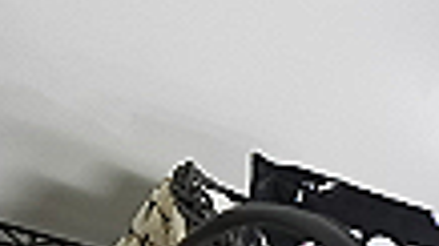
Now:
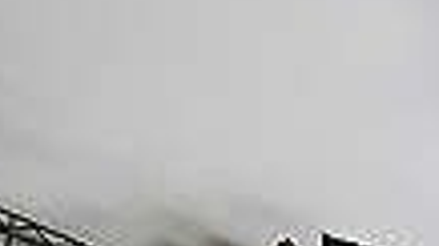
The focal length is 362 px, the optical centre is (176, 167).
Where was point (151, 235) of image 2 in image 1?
[7, 165]
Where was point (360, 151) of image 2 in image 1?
[320, 45]
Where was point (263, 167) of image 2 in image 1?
[179, 62]
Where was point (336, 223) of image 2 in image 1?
[284, 149]
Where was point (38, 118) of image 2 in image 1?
out of view
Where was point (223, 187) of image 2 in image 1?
[117, 91]
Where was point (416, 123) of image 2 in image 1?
[398, 7]
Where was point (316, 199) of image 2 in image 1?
[257, 115]
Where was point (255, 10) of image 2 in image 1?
out of view
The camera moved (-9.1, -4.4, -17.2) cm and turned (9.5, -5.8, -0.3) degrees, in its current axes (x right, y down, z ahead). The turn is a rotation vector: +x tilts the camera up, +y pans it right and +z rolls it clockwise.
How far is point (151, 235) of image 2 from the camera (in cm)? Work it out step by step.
In image 1: (7, 165)
Lens distortion: small
Without the rotation = (7, 165) rotated by (-9.5, 5.8, 0.3) degrees = (48, 224)
Parallax in x = 48 - 151 = -103 px
Pixels from centre = 48 - 176 = -128 px
Depth = (focal length · move right - pixels from centre · move ahead) / parallax = (362 · (-9.1) - (-128) · (-17.2)) / (-103) = (-3294.2 - 2201.6) / (-103) = -5495.8 / (-103) = 53.4 cm
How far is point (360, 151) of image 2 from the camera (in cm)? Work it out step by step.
In image 1: (320, 45)
Lens distortion: small
Without the rotation = (320, 45) rotated by (-9.5, 5.8, 0.3) degrees = (358, 106)
Parallax in y = 106 - 151 = -45 px
Pixels from centre = 106 - 167 = -61 px
Depth = (focal length · move down - pixels from centre · move ahead) / parallax = (362 · (-4.4) - (-61) · (-17.2)) / (-45) = (-1592.8 - 1049.2) / (-45) = -2642 / (-45) = 58.7 cm
